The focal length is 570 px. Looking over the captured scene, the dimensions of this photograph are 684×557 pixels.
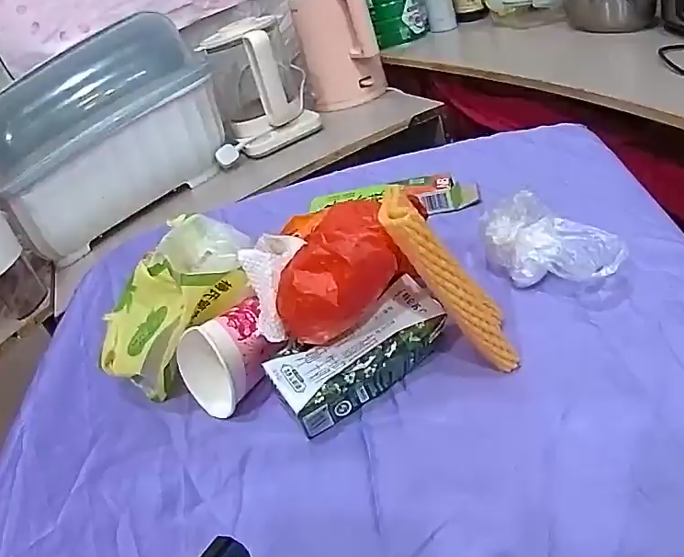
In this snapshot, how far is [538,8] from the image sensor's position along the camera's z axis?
96.1 centimetres

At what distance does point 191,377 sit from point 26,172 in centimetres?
57.7

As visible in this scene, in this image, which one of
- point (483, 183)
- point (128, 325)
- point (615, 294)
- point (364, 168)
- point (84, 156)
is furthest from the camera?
point (84, 156)

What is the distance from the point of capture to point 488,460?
31.1 cm

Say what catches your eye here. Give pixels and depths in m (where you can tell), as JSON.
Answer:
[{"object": "flat green box", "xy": [453, 196], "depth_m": 0.541}, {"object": "crumpled clear plastic bag", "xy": [551, 247]}, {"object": "purple cloth", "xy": [441, 509], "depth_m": 0.294}, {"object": "green-and-white carton", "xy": [363, 371], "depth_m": 0.356}, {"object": "yellow-green wrapper", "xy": [156, 316], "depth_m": 0.422}, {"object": "white paper cup", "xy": [220, 362], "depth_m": 0.390}]

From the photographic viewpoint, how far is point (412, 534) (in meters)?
0.29

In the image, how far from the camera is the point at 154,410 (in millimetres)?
445

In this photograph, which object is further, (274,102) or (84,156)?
(274,102)

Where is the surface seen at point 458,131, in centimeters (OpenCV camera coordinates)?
(19.4, -26.1, 95.9)

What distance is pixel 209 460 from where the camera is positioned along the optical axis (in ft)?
1.25

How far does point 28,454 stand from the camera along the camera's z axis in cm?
46.5

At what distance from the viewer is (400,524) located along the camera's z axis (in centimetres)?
29.5

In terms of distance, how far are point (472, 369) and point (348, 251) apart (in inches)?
4.87

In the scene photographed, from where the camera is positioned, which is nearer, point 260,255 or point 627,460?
point 627,460

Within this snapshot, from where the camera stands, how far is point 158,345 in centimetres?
40.4

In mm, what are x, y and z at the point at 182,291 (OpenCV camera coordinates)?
(-117, 7, 401)

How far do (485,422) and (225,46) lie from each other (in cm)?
79.3

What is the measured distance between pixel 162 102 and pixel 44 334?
38.5 centimetres
